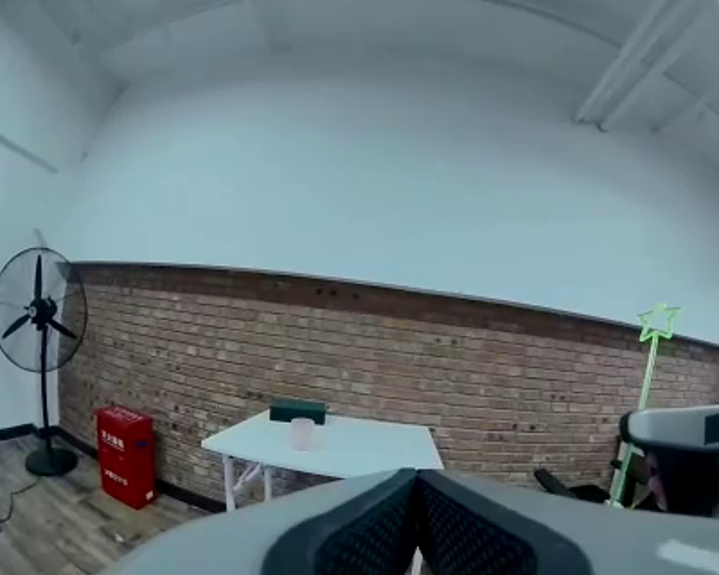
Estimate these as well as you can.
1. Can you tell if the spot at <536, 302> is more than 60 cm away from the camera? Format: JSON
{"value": true}
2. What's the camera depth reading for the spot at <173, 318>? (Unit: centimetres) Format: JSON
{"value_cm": 151.8}
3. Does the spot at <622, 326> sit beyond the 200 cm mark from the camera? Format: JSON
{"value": false}
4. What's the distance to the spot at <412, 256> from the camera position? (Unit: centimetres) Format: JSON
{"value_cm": 126.9}
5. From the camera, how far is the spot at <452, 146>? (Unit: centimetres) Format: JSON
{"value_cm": 138.6}
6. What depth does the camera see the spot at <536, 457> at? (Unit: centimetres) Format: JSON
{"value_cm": 107.2}
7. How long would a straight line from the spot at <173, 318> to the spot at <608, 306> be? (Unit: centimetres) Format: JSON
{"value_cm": 247.3}
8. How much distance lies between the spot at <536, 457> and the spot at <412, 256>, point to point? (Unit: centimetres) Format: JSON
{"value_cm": 127.3}
